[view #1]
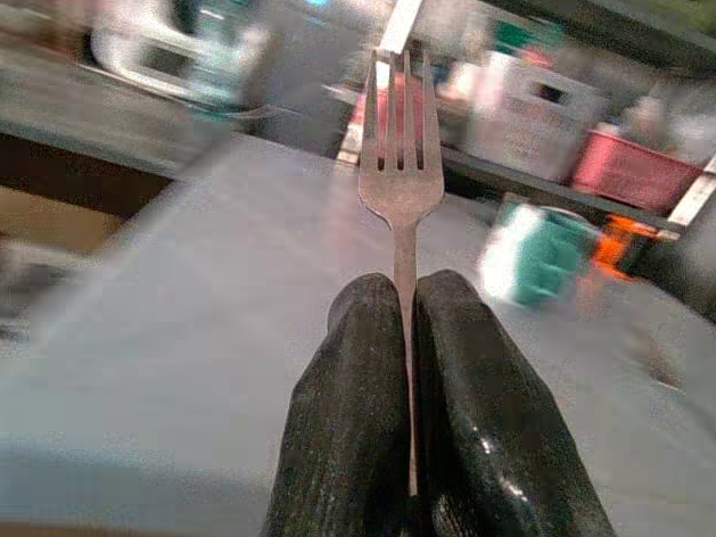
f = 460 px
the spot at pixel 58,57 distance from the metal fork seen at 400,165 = 1.12 m
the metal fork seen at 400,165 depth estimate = 0.13 m
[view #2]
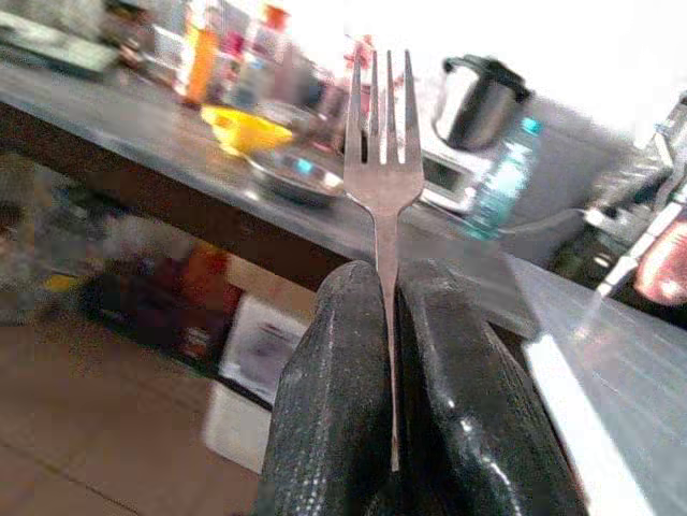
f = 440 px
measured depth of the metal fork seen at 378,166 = 0.13 m
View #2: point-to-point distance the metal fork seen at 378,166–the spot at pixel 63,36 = 1.09 m
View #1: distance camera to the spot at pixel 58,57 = 0.95 m
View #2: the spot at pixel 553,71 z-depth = 1.08 m
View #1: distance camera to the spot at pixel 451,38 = 1.09 m
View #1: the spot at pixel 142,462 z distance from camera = 0.18 m
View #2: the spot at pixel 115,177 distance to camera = 0.59 m
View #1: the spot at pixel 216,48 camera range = 0.79 m
